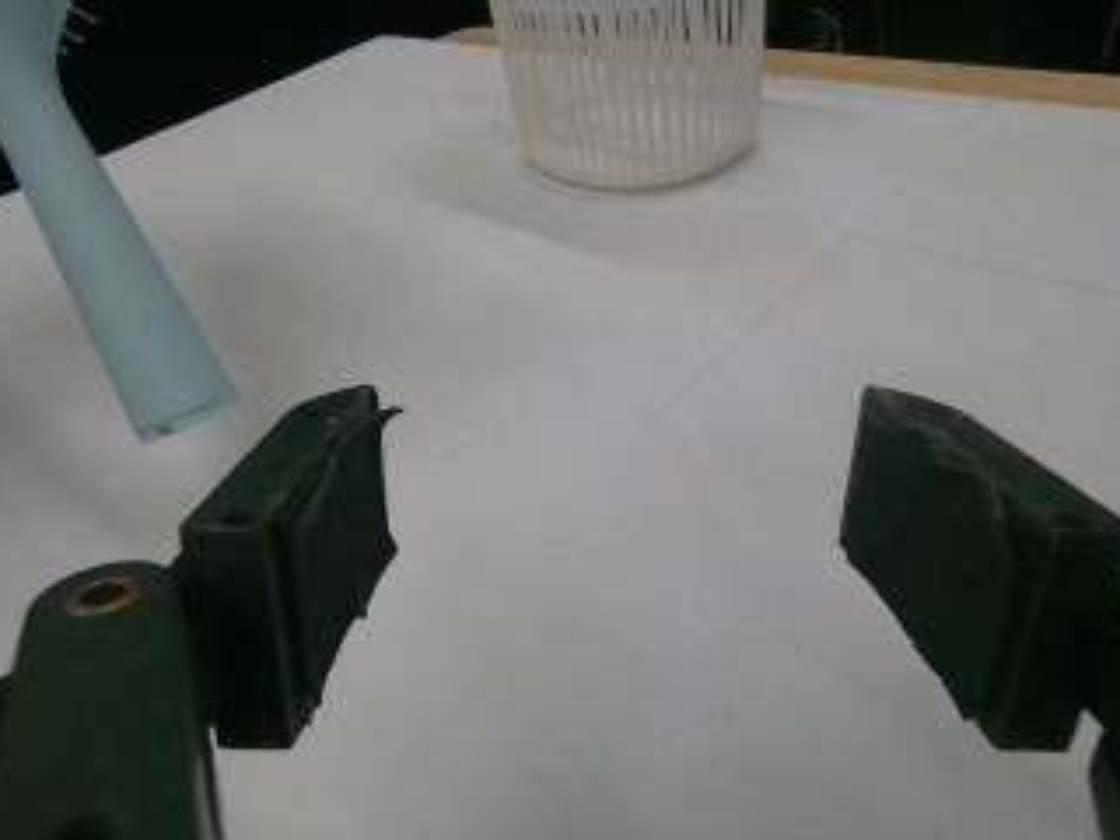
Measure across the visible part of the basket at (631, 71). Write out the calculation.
Physical size: about 11.5 cm
Opposite edges: (512, 94), (757, 94)
Size in pixels = 757 - 512 = 245 px
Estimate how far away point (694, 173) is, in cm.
34.9
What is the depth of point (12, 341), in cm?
34.7
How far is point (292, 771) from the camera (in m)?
0.17
